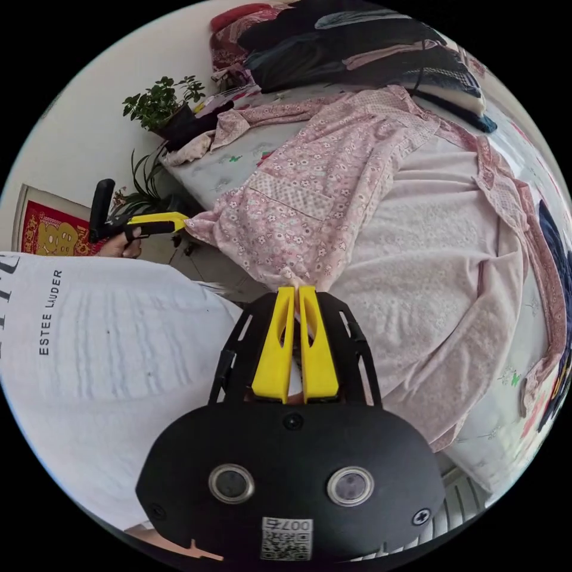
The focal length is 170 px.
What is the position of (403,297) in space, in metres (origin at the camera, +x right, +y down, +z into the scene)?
(0.134, 0.008, 0.163)

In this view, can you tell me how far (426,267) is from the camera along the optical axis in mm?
160

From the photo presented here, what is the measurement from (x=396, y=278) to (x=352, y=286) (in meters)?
0.054

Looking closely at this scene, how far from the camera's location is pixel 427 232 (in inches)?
6.42

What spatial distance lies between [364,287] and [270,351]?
14.7cm

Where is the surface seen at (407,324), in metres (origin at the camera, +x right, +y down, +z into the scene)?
(0.137, 0.038, 0.157)

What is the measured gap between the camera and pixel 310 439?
38 mm

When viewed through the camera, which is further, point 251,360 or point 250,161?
point 250,161

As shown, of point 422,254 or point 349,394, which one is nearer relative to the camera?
point 349,394

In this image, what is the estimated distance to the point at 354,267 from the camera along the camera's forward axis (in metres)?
0.185

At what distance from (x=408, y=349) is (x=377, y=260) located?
0.110 meters

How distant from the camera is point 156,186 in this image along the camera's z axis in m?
0.818

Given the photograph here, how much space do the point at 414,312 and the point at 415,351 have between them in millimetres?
46

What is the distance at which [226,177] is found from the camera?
320 millimetres

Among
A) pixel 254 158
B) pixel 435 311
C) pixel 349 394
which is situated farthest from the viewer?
pixel 254 158

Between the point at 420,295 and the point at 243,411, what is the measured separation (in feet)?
0.677

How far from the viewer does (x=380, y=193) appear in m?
0.183

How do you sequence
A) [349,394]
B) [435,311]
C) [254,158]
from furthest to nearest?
[254,158], [435,311], [349,394]

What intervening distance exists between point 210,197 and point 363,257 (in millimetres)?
356

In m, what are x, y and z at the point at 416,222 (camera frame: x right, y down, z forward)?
(0.171, -0.089, 0.169)

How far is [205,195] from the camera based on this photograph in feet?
1.135

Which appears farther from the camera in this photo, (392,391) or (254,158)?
(254,158)

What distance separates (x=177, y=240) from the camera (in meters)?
1.213
